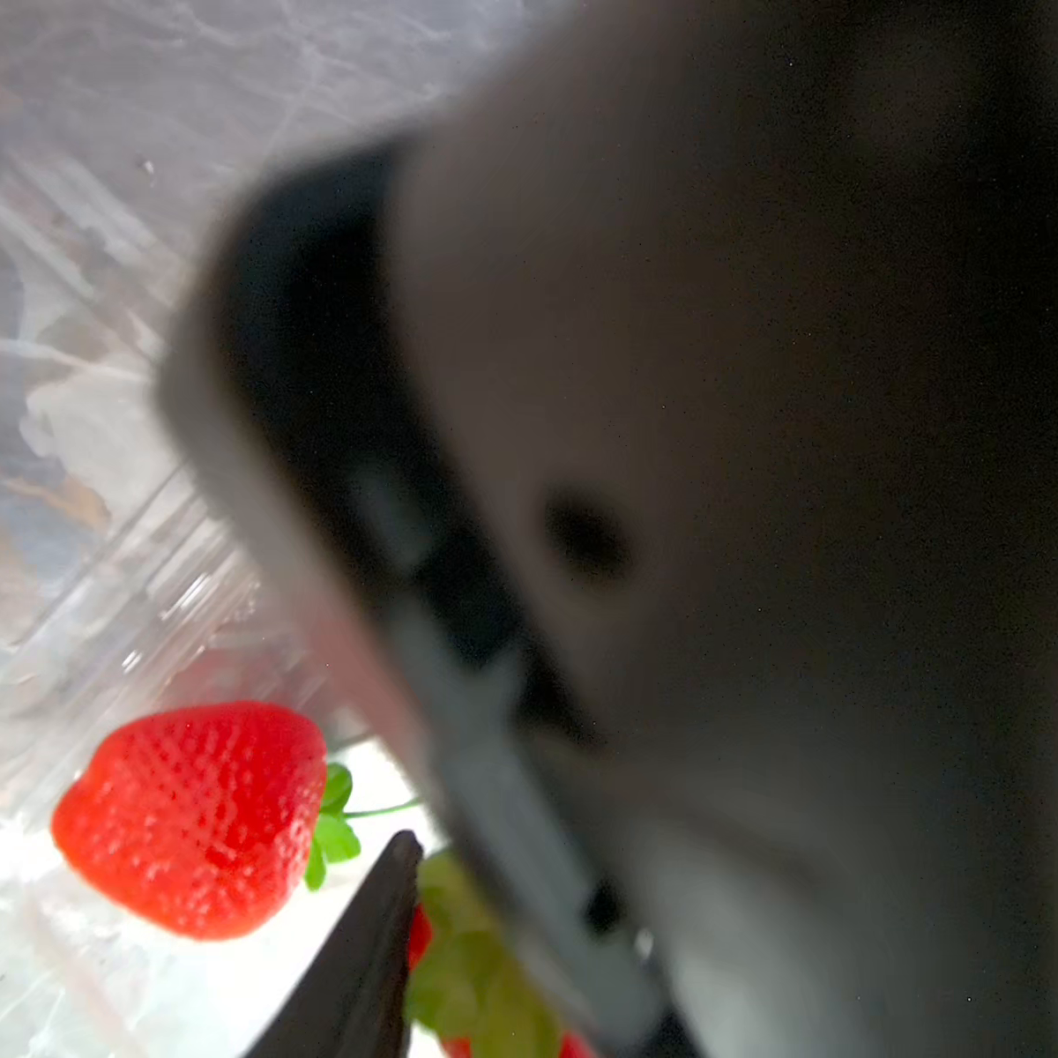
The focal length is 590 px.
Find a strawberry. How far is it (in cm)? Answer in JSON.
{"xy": [182, 824], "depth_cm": 10.1}
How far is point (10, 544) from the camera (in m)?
0.119
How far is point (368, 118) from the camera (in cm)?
11.9
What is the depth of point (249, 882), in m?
0.104
